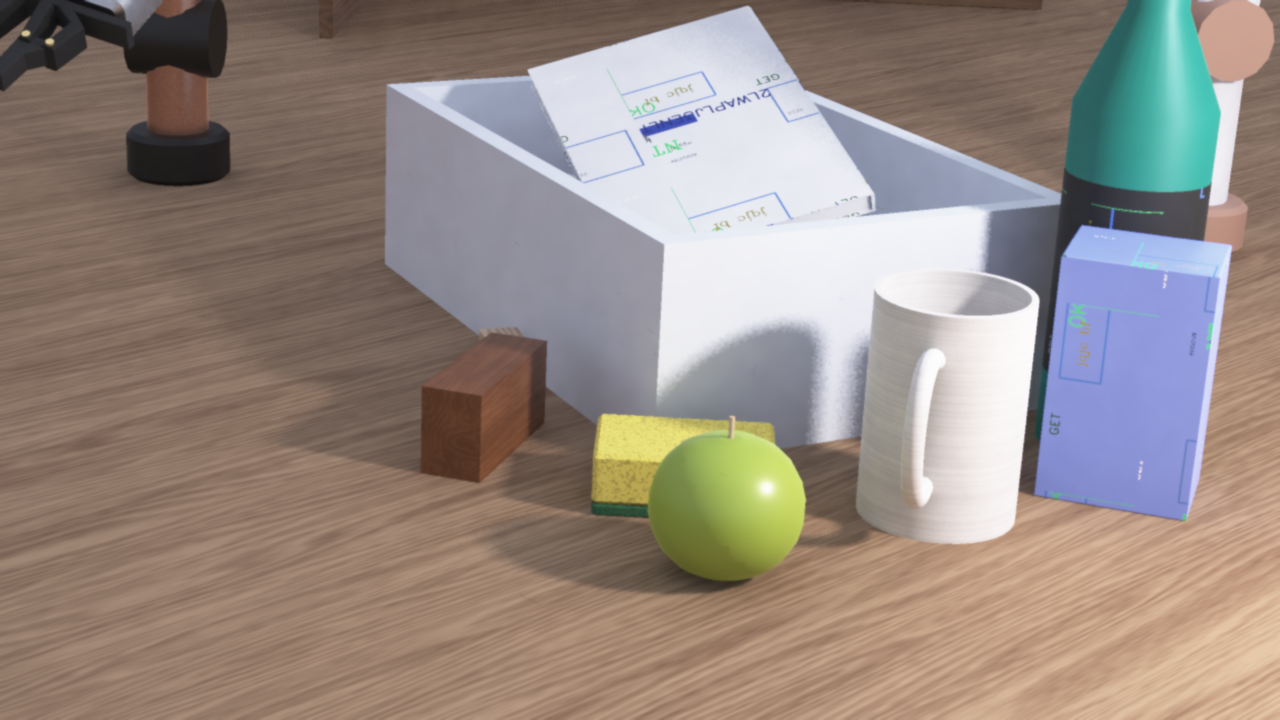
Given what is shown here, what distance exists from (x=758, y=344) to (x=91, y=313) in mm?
434

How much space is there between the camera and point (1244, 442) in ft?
3.969

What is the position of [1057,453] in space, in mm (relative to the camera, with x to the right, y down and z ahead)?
(211, 47, 1111)

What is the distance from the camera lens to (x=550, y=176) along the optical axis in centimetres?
121.0

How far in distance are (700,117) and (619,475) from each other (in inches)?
12.37

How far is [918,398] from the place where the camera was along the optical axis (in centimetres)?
100.6

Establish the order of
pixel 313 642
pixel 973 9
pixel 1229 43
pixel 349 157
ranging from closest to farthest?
1. pixel 313 642
2. pixel 1229 43
3. pixel 349 157
4. pixel 973 9

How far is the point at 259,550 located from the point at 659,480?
189mm

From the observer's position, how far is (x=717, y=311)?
112.2 cm

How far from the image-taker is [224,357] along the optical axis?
1.263 metres

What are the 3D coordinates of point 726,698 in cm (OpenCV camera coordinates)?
(3.5, 13.9, 90.2)

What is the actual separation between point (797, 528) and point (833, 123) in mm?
471

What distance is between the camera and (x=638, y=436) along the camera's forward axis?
1.087m

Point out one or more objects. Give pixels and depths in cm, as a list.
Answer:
- mug (945, 404): 103.7 cm
- book (700, 130): 129.4 cm

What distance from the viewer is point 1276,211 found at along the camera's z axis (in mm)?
1686

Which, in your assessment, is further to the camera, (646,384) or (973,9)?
(973,9)

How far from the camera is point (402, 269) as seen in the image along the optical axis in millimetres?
1423

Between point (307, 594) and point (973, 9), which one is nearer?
point (307, 594)
